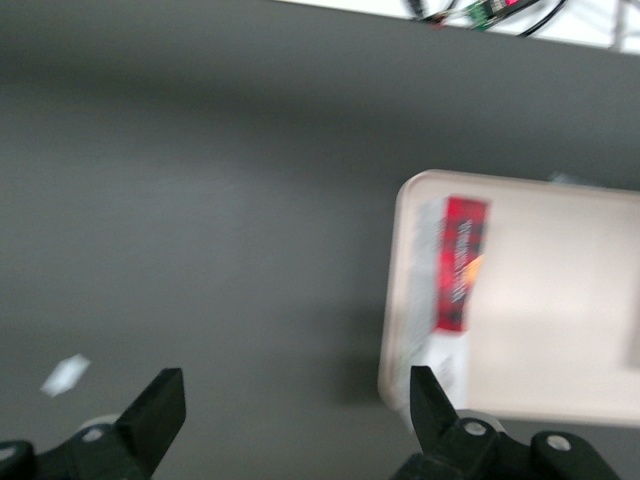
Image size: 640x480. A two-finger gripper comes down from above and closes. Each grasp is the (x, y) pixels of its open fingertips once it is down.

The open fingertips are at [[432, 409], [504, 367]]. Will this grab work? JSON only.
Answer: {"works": false, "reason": "off_balance"}

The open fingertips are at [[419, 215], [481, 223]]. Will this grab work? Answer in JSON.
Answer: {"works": false, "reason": "off_balance"}

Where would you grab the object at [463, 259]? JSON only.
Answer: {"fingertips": [[403, 293], [479, 293]]}

